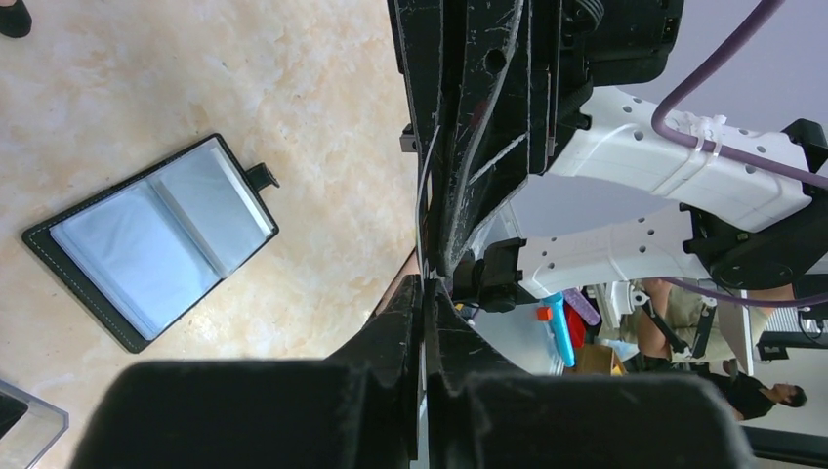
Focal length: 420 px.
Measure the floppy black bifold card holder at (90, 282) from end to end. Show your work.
Real size ≈ 15.5 cm
Edge pixels: (77, 296), (236, 159)
Size in pixels = √((236 - 77)² + (296 - 159)²) = 210 px
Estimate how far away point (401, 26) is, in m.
0.168
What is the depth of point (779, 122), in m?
0.578
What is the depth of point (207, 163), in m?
0.345
